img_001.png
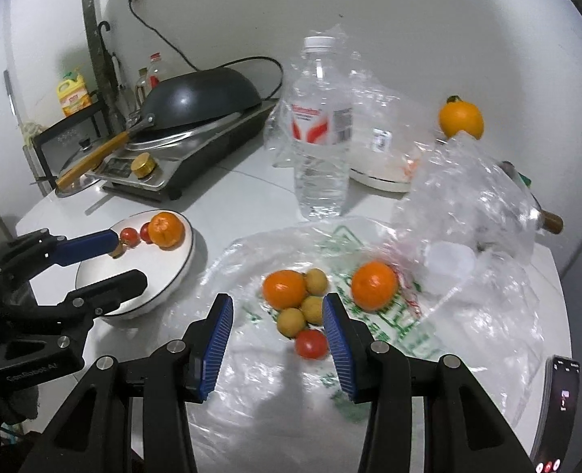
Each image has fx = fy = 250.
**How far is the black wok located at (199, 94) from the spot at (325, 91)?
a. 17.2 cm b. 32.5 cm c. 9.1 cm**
b

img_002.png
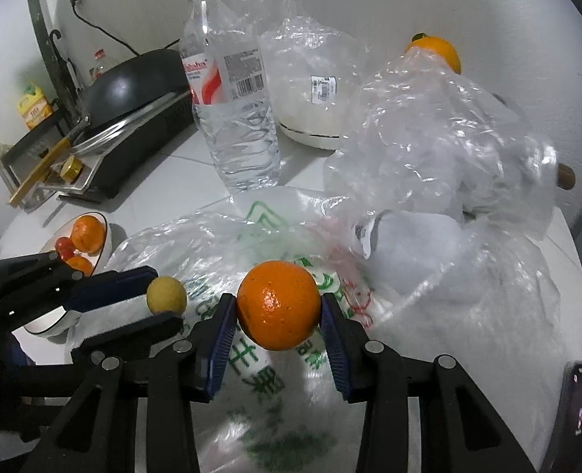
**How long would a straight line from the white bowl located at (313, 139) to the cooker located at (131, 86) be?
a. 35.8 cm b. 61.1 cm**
a

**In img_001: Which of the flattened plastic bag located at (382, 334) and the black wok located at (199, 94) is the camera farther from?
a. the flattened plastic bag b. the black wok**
b

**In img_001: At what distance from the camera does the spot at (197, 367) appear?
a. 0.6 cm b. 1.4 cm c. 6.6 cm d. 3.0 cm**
c

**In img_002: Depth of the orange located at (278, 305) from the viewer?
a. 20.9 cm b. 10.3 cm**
b

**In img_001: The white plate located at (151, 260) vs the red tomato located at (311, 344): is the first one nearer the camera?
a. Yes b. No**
b

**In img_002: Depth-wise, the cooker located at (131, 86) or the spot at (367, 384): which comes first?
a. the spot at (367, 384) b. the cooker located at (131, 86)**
a

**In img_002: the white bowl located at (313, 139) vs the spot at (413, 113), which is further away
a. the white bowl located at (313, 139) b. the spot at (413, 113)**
a

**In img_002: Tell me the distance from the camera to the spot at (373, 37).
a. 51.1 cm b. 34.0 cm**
b

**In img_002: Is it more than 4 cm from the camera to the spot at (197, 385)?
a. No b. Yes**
b

